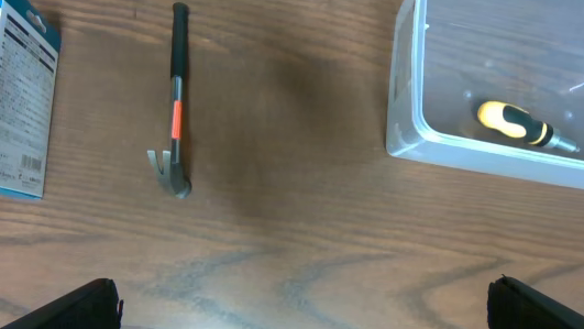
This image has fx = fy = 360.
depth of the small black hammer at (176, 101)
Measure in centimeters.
31.5 cm
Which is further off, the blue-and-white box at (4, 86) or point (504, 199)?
point (504, 199)
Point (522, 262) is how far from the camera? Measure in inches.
13.1 in
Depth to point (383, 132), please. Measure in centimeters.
34.9 cm
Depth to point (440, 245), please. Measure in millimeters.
328 mm
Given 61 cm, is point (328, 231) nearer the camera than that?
yes
